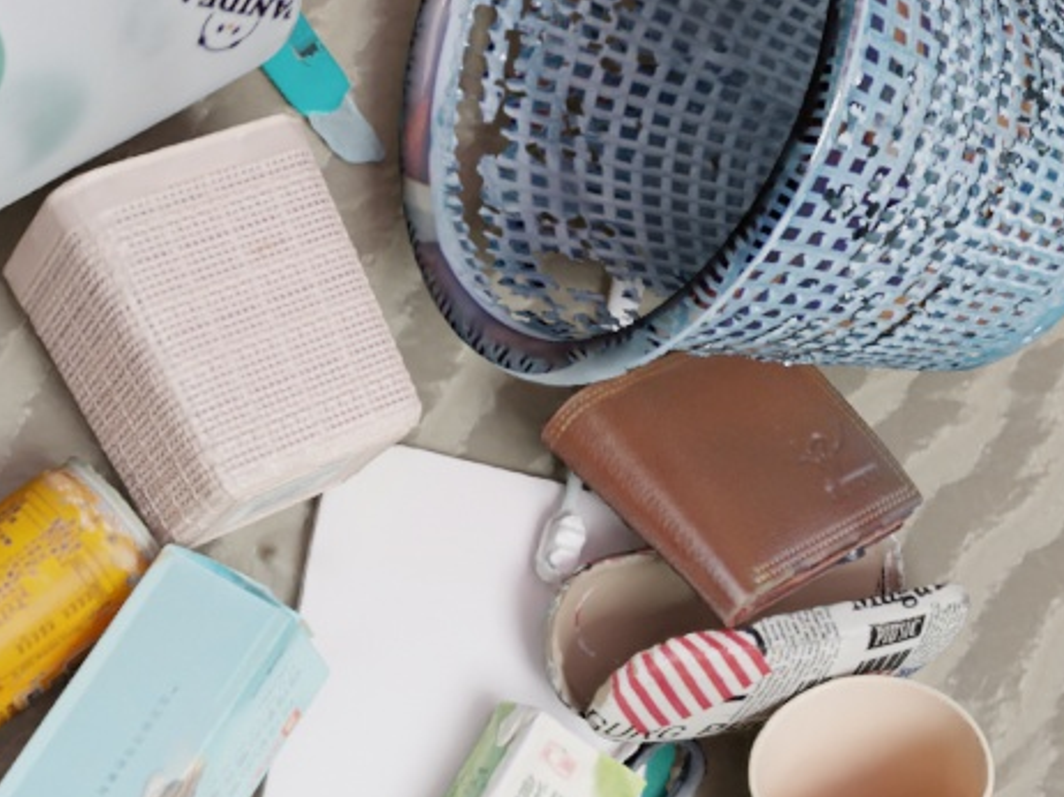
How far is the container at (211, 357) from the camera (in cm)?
69.6
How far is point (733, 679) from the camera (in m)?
0.731
